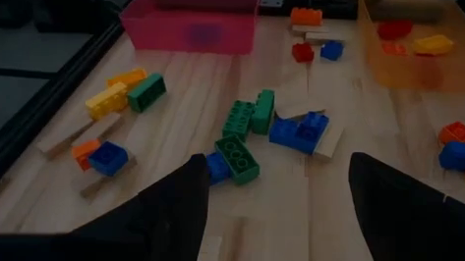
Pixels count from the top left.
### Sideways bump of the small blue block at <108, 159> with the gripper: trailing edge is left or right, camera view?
right

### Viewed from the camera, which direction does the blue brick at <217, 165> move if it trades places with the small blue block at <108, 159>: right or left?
left

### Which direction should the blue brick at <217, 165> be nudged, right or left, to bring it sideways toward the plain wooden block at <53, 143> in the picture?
left

